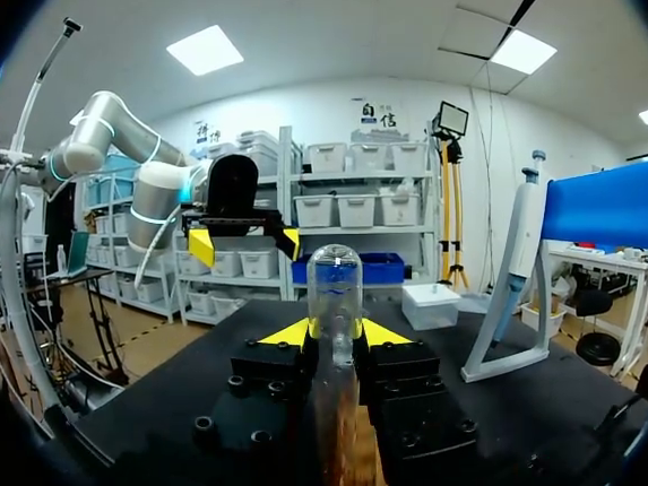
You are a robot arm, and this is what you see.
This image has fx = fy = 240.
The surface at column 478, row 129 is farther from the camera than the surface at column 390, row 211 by thirty-three centimetres.
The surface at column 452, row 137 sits one hundred forty-seven centimetres from the camera.
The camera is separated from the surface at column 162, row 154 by fifty-four centimetres.
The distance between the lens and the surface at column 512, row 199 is two hundred three centimetres.
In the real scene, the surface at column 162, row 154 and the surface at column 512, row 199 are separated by two hundred ninety-nine centimetres, point to point.
